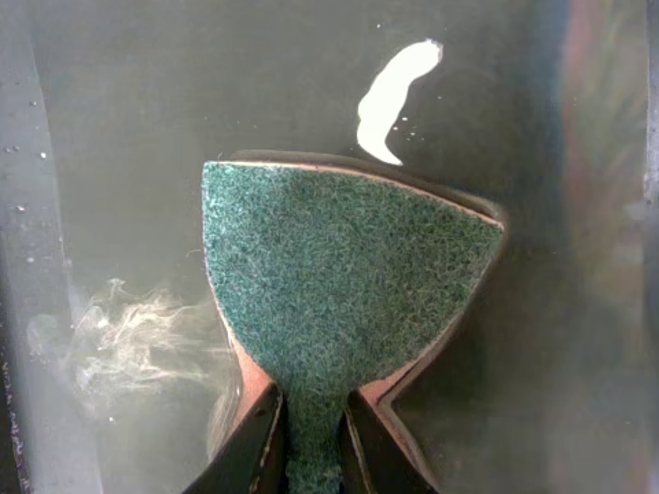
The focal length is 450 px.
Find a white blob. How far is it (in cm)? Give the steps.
Location: (396, 96)
Endpoints: (372, 154), (414, 42)
Span in pixels = sqrt((414 - 372)**2 + (154 - 42)**2) = 120 px
Physical span ~ 2.5 cm
Depth = focal length * physical span / span in pixels = 450 * 2.5 / 120 = 9.4 cm
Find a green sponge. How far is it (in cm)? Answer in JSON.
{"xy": [342, 261], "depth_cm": 8.2}
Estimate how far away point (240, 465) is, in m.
0.061
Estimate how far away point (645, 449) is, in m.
0.099
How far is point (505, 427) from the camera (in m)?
0.103
